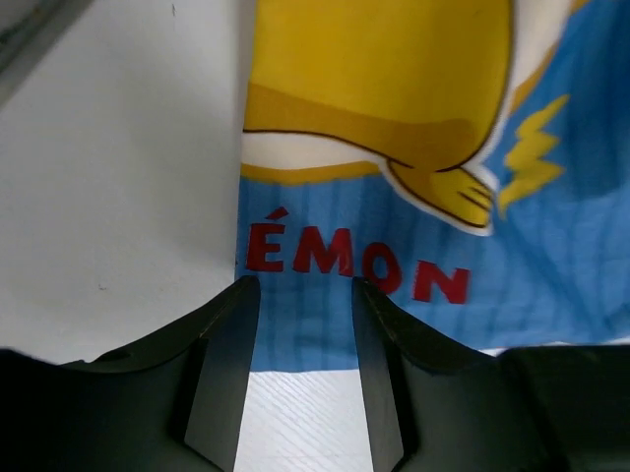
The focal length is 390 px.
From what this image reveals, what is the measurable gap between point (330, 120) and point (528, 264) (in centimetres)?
8.7

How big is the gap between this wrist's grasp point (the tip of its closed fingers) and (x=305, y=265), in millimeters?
7

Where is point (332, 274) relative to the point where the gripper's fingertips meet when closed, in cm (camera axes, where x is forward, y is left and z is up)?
(0.1, -1.1, 0.3)

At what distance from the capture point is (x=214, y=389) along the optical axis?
86mm

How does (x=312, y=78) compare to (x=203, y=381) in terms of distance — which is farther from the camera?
(x=312, y=78)

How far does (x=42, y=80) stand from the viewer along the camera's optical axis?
0.397ft

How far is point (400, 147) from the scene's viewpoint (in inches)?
4.99

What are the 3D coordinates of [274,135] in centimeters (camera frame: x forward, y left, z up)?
(13.1, 1.5, 3.6)

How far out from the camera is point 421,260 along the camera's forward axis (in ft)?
0.444

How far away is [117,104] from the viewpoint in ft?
0.413

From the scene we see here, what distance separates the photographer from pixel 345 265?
5.83 inches

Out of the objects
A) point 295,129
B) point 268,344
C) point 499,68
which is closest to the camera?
point 499,68

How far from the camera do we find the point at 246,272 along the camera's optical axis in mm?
152

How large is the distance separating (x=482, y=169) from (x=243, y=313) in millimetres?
85

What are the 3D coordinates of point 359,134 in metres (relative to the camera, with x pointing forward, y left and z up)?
(0.130, -0.014, 0.036)

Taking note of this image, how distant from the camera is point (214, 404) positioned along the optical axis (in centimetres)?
8.5

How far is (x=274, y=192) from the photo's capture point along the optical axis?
0.460 ft

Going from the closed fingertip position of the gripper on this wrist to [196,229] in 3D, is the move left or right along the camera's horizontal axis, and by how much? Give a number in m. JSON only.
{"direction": "left", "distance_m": 0.040}

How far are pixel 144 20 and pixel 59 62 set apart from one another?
0.099 ft

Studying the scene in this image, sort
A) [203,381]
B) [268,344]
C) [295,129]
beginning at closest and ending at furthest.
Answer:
[203,381]
[295,129]
[268,344]

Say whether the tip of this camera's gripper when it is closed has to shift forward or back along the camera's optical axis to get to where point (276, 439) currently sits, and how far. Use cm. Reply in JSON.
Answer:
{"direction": "forward", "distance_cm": 4.1}

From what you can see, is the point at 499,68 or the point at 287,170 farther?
the point at 287,170

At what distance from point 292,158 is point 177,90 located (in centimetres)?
4.4

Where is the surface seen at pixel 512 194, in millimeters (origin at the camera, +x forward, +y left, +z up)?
(139, -70, 17)

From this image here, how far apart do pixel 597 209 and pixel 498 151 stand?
0.161ft

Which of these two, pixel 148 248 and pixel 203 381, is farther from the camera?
pixel 148 248
